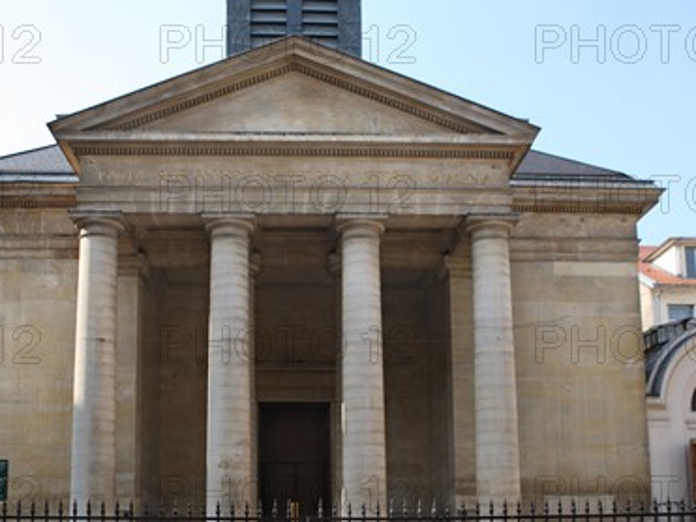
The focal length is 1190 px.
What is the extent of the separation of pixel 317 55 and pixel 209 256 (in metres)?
6.23

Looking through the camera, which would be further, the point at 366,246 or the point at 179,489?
the point at 179,489

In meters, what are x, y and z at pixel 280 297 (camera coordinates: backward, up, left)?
(-35.92, -1.10, 2.03)

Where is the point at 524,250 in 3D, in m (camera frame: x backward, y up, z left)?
(-32.46, 0.28, -4.79)

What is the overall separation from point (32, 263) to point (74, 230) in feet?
4.64

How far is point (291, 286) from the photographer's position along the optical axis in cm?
3594

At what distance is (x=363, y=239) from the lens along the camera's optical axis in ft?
92.5

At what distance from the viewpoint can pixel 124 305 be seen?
30714 millimetres

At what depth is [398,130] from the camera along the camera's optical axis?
28.9 metres

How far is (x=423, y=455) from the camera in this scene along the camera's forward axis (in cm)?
3452

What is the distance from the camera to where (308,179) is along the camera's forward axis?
28.4 m

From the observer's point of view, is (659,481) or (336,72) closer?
(336,72)

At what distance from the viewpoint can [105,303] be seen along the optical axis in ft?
90.7

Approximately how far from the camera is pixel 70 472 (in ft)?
96.2

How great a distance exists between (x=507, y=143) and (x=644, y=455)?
9463 millimetres

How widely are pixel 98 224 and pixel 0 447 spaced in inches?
277

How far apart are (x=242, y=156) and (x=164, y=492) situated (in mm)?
10696

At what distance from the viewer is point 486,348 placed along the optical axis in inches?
1104

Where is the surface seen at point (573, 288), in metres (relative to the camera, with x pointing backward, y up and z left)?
(-32.41, -0.74, -6.11)

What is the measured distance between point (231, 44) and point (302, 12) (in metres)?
2.67

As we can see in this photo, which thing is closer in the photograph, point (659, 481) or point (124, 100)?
point (124, 100)
